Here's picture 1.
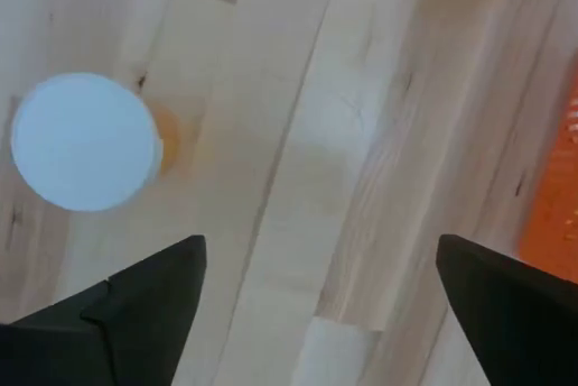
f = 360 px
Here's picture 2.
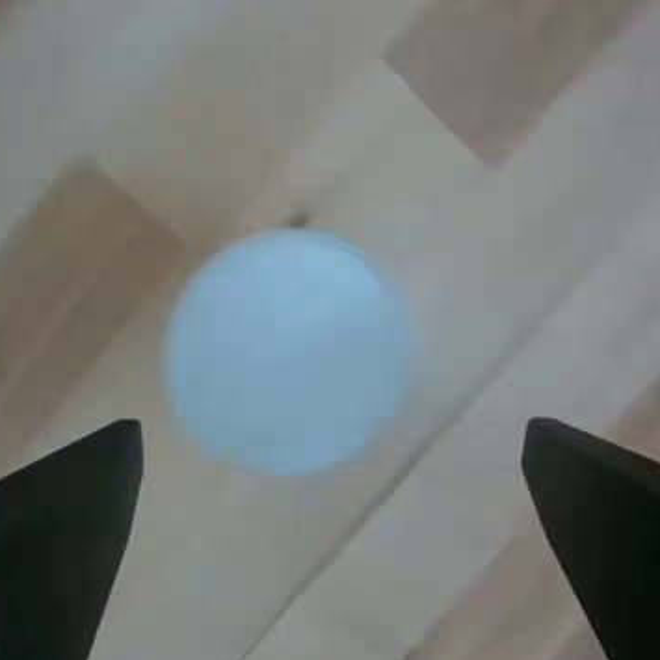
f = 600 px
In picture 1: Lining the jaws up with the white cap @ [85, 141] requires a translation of 8 cm to the left and 3 cm up.
